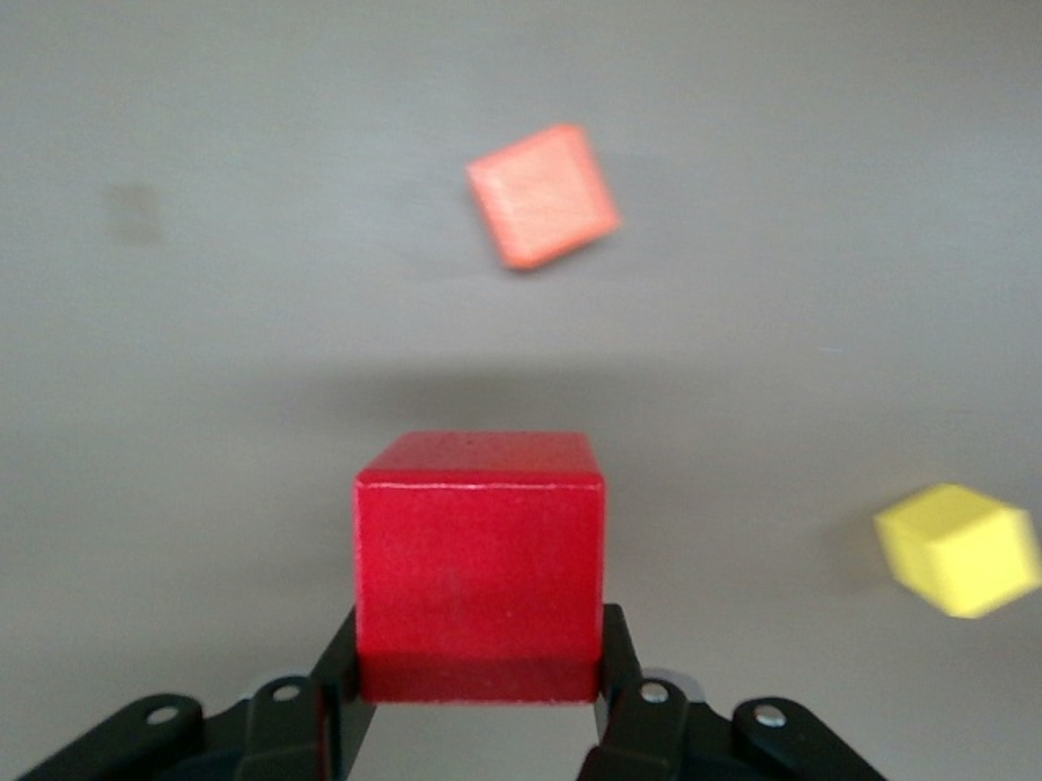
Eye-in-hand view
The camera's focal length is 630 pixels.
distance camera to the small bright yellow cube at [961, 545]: 34.1 centimeters
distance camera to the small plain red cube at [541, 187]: 27.8 centimeters
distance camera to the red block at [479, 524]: 12.6 centimeters
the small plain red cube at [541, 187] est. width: 5.6 centimeters
